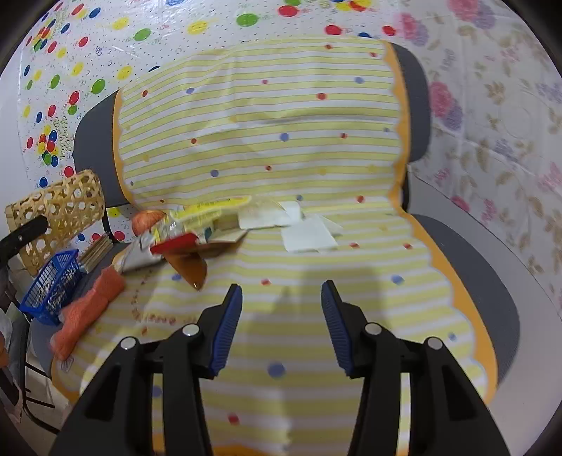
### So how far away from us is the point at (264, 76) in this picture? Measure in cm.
28.8 centimetres

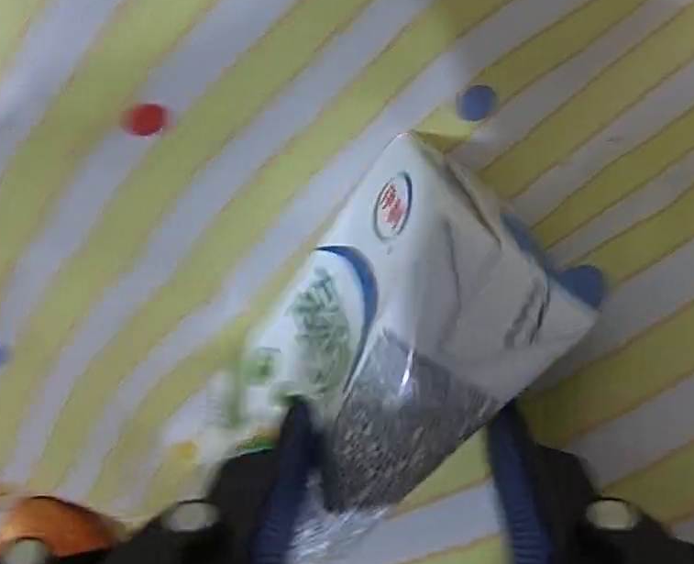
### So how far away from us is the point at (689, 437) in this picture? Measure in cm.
9.5 centimetres

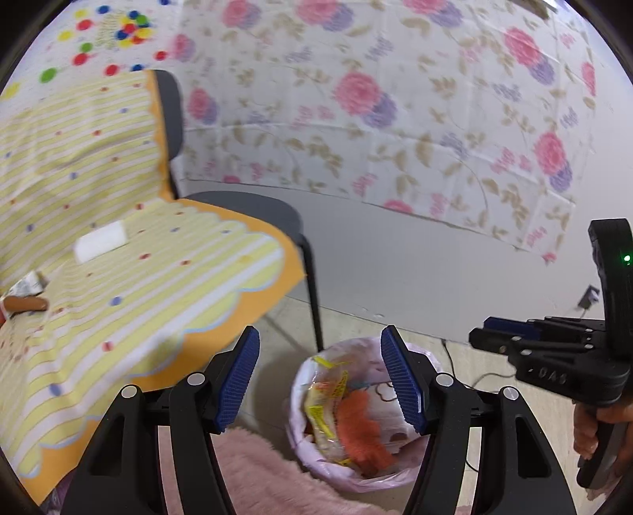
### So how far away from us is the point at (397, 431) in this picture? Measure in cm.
34.6 centimetres

